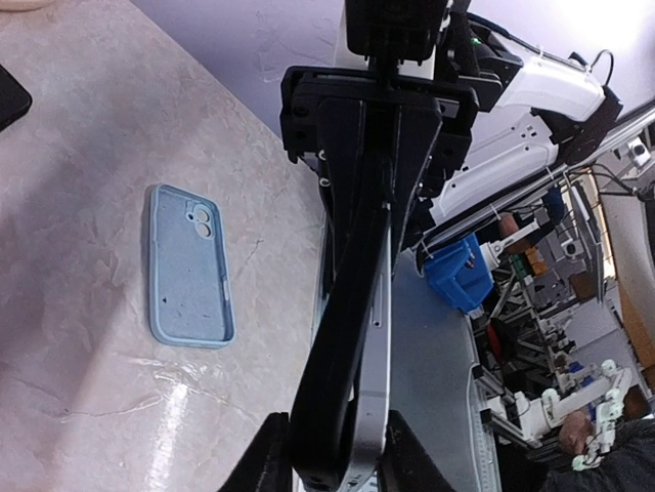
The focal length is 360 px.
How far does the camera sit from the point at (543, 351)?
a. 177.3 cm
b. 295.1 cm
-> b
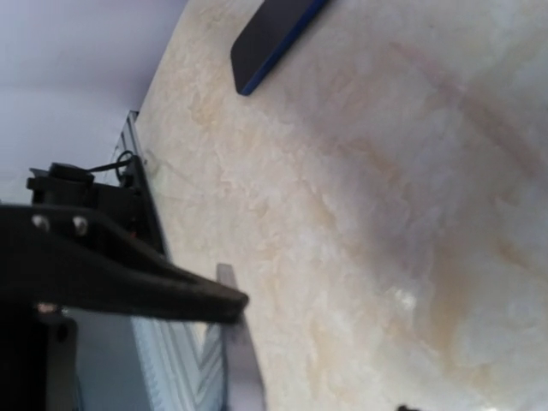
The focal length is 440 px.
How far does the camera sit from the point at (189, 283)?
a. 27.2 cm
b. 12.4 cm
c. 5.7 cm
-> b
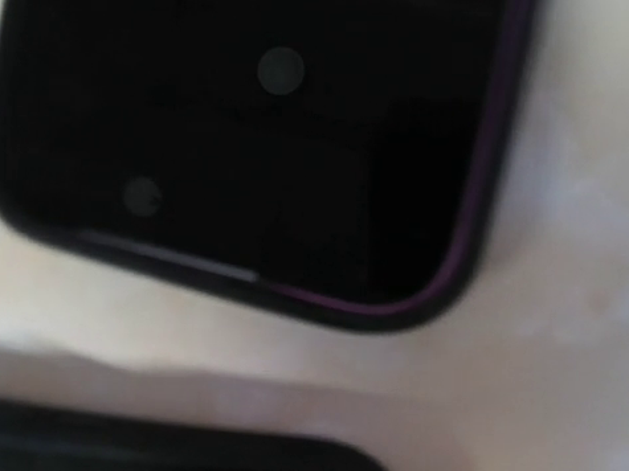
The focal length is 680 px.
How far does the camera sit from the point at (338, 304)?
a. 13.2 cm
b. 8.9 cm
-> b
